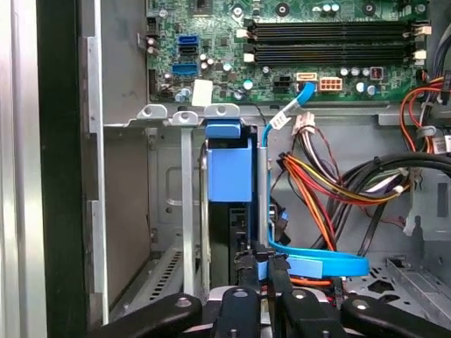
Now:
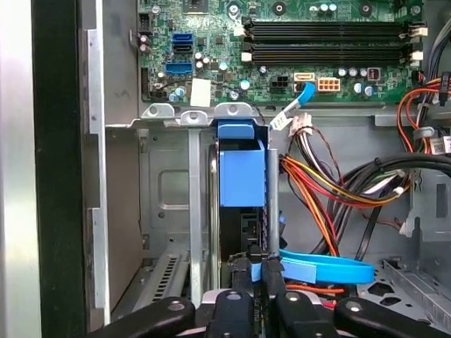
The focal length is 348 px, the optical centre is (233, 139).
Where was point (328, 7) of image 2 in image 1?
[331, 7]
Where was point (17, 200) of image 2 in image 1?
[36, 195]
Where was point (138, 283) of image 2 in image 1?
[146, 274]
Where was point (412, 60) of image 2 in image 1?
[416, 59]
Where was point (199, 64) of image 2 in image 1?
[203, 65]
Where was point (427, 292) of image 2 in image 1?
[428, 290]
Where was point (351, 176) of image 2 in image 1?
[351, 174]
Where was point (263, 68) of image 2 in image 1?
[265, 69]
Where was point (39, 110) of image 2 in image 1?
[44, 112]
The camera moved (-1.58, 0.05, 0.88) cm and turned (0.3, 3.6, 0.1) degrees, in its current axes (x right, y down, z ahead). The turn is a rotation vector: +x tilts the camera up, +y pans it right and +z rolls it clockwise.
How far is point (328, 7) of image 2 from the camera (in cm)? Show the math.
In image 1: (331, 7)
Lens distortion: small
Without the rotation = (331, 7) rotated by (-0.3, -3.6, -0.1) degrees = (307, 11)
Parallax in x = 307 − 328 = -21 px
Pixels from centre = 307 − 233 = 74 px
Depth = (focal length × move right − pixels from centre × move ahead) / parallax = (348 × (-1.58) − 74 × 0.88) / (-21) = (-549.84 − 65.12) / (-21) = -614.96 / (-21) = 29.3 cm
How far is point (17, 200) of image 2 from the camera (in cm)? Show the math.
In image 1: (36, 195)
Lens distortion: small
Without the rotation = (36, 195) rotated by (-0.3, -3.6, -0.1) degrees = (6, 199)
Parallax in x = 6 − 17 = -11 px
Pixels from centre = 6 − 233 = -227 px
Depth = (focal length × move right − pixels from centre × move ahead) / parallax = (348 × (-1.58) − (-227) × 0.88) / (-11) = (-549.84 − (-199.76)) / (-11) = -350.08 / (-11) = 31.8 cm
